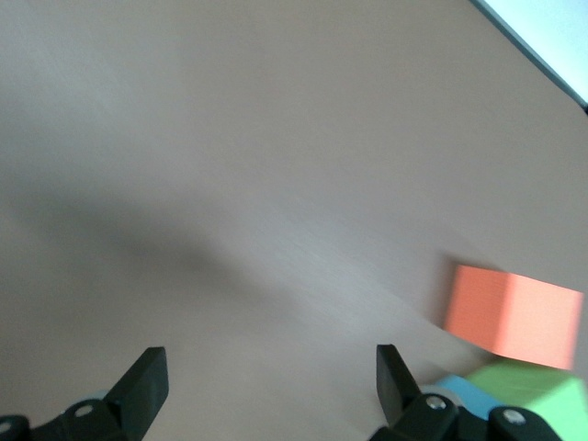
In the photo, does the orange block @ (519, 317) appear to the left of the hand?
no
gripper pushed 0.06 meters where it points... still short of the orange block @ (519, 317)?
yes
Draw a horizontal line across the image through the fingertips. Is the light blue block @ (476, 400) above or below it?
below
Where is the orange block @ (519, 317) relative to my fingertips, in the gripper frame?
right: 0.174 meters; down: 0.020 meters; forward: 0.089 meters
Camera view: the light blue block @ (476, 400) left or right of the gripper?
right
